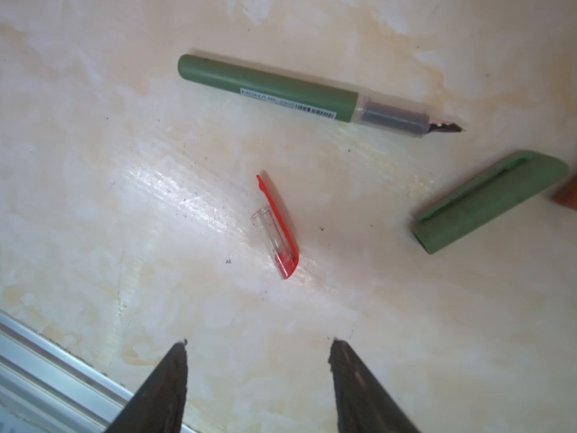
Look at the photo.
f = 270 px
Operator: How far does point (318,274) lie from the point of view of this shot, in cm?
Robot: About 14.7 centimetres.
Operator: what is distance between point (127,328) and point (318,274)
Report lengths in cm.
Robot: About 13.0 centimetres apart.
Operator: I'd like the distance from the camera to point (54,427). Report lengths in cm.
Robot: The depth is 19.9 centimetres.
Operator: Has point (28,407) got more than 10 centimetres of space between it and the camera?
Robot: yes
